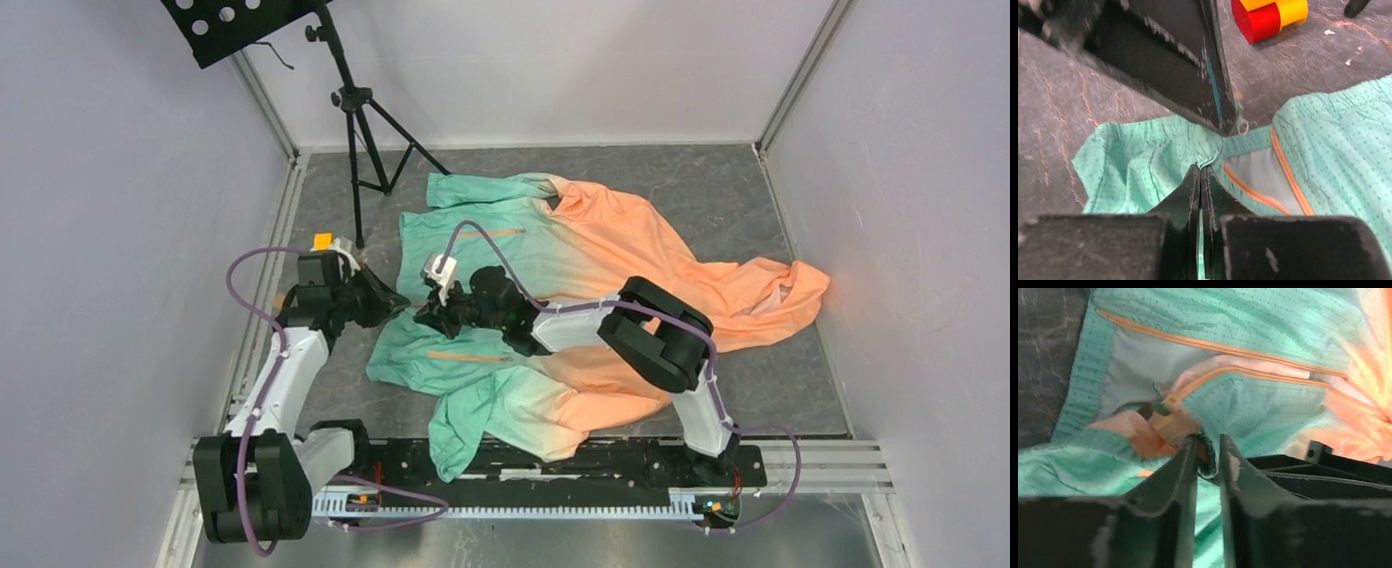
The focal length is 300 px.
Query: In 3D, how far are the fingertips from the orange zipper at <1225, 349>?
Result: approx 4.9 inches
